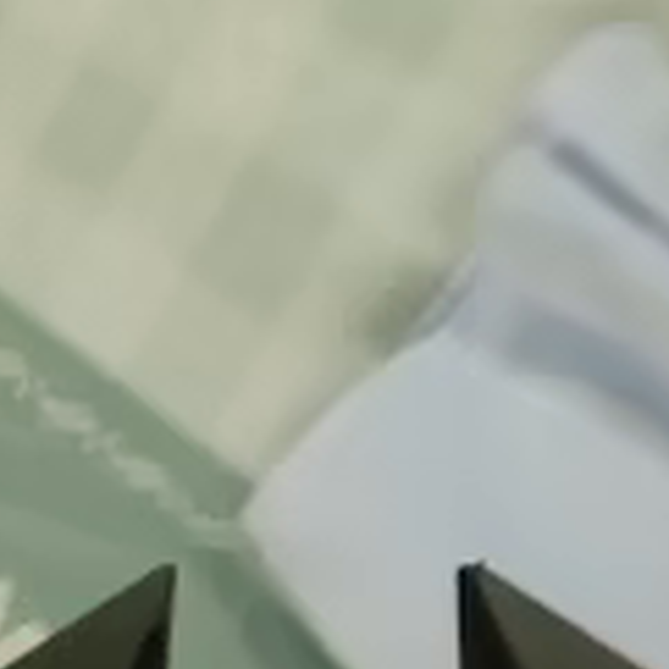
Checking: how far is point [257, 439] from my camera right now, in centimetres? 36.1
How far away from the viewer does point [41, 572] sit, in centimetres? 36.8
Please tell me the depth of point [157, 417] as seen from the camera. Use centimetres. 37.5
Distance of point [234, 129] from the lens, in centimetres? 36.9
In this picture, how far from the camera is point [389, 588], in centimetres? 33.7
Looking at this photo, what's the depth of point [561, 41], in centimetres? 33.4
